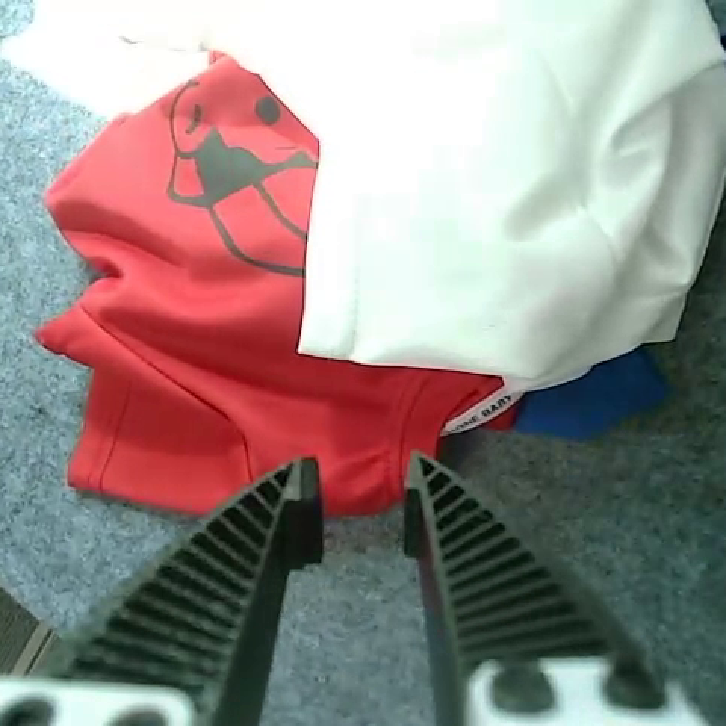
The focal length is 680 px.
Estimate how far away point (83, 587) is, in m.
0.301
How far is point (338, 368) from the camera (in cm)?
24.1
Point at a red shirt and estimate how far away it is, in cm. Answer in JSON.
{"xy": [185, 203], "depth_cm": 25.1}
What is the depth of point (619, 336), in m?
0.217
